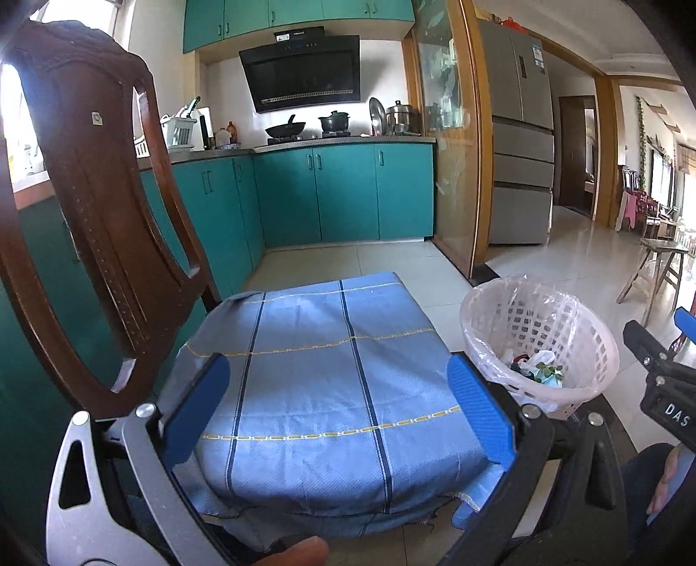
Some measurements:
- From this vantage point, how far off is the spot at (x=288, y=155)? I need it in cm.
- 161 cm
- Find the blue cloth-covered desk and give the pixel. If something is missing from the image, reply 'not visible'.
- (x=313, y=392)
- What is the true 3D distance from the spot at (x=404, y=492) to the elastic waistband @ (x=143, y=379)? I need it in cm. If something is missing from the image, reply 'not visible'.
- not visible
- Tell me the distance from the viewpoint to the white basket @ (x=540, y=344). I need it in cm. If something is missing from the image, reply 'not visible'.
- 39 cm
